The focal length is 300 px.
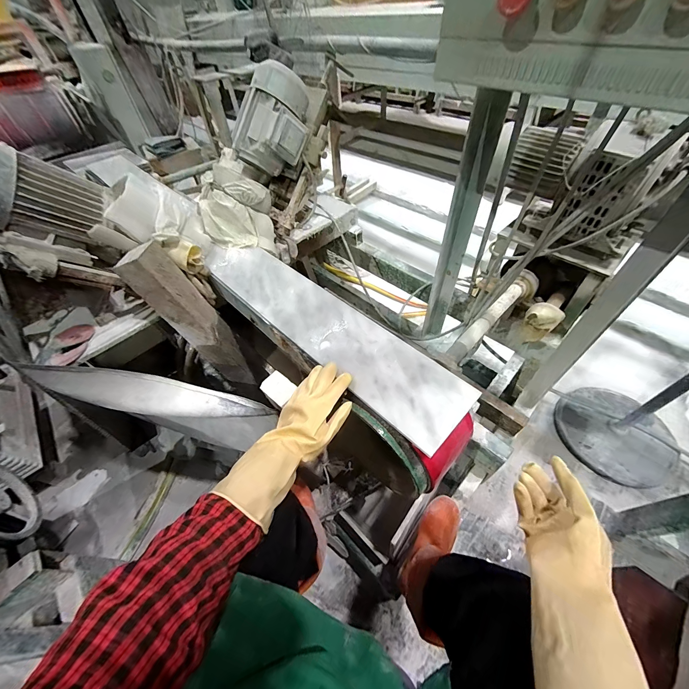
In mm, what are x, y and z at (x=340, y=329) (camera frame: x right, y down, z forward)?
(-9, -30, 627)

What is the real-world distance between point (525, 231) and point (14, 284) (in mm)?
1286

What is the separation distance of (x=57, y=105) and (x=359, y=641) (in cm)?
258.8

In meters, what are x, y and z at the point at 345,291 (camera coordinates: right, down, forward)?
(0.004, -0.292, 1.644)

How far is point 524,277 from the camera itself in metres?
0.868

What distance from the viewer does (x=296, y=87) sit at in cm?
78.3

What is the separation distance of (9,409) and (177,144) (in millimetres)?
1426

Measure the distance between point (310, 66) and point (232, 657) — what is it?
233.5 cm

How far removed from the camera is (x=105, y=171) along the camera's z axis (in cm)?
126.2

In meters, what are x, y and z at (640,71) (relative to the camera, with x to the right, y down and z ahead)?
(0.302, -0.279, 0.306)

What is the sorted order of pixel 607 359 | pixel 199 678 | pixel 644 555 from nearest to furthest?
pixel 199 678
pixel 644 555
pixel 607 359

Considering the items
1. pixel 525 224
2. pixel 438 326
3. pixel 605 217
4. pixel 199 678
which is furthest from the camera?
pixel 438 326

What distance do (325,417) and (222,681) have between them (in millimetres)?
295

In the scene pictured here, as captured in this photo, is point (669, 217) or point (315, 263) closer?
point (669, 217)

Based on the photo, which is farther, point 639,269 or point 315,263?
point 315,263

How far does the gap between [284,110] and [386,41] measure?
49.73 inches

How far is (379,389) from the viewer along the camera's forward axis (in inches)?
20.90

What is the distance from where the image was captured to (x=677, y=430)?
1204 mm

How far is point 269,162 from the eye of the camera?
81.5cm

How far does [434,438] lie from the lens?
473mm

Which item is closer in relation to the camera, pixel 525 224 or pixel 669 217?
pixel 669 217

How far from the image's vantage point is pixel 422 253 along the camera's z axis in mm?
1983

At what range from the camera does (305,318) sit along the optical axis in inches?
25.59
